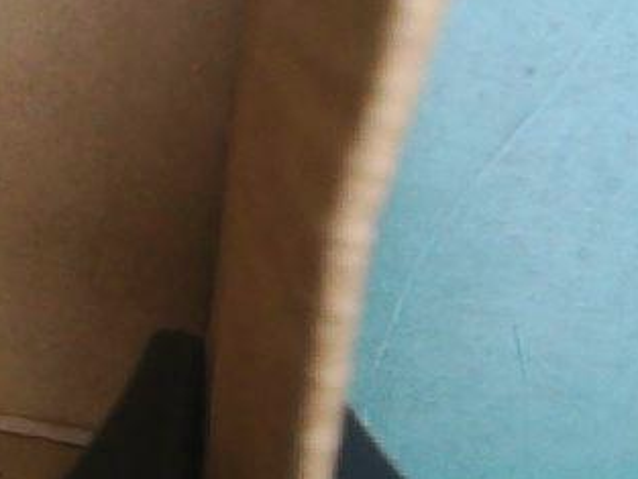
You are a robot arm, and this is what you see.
Input: What's the z-distance of the spot at pixel (160, 149) from the camera?
Output: 0.181 m
Input: Say the depth of the spot at pixel (107, 302).
Output: 0.186 m
Input: Say the depth of the spot at pixel (581, 316).
Output: 0.209 m
Input: How far back from the lens is the spot at pixel (602, 257)?
Output: 0.207 m
Input: Which has more distance from the camera: the spot at pixel (382, 310) or the spot at pixel (184, 365)?
Output: The spot at pixel (382, 310)
Input: From the camera, how far is the spot at pixel (43, 133)?
Output: 0.178 m
